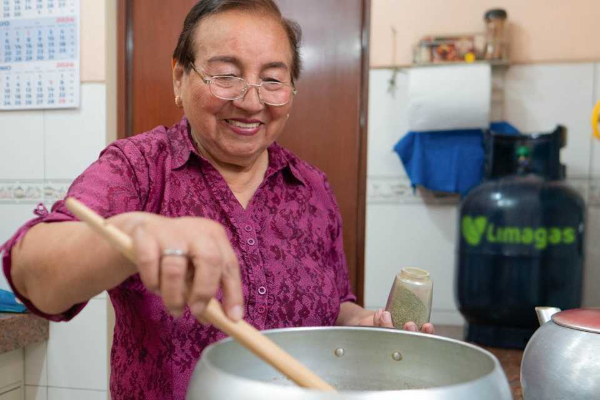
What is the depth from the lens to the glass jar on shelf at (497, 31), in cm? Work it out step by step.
Edges: (496, 7), (495, 61)
Physical size across the view ≈ 18.5 cm
Size in the image = sqrt((496 - 495)^2 + (61 - 7)^2) = 54 px
Focal length ≈ 550 px
Distance from the camera = focal length * physical size / size in the image = 550 * 18.5 / 54 = 188.4 cm
